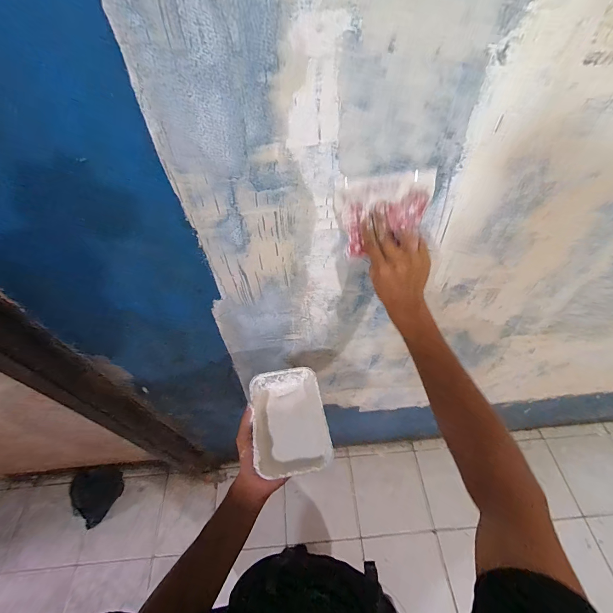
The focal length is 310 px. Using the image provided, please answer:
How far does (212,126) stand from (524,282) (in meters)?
0.576

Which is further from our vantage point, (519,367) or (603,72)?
(519,367)

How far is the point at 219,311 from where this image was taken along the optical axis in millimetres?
568

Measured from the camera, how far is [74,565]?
4.209ft

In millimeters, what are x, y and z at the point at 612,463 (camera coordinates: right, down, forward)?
(1330, 683, 1350)

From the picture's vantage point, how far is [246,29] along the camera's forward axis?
267 mm

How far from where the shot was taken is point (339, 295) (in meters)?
0.562

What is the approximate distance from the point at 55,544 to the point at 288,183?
1.875m

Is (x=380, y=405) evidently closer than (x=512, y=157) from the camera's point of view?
No

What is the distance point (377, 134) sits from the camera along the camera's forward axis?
34.6 centimetres

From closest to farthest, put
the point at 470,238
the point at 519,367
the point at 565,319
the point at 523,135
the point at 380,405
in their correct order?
the point at 523,135
the point at 470,238
the point at 565,319
the point at 519,367
the point at 380,405

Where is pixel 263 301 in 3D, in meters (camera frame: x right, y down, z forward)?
(-0.077, -0.009, 0.558)

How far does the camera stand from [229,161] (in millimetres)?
354

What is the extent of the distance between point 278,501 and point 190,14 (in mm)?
1569

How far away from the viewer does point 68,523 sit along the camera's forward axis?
1.399m

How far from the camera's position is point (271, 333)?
0.647m

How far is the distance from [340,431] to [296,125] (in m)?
1.358

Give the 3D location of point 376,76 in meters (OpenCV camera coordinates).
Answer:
(0.068, -0.223, 0.301)

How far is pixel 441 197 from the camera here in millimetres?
416

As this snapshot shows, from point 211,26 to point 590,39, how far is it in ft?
1.144

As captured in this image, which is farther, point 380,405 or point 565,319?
point 380,405

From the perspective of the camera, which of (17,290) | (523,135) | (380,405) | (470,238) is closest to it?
(523,135)

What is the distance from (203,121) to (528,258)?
20.98 inches
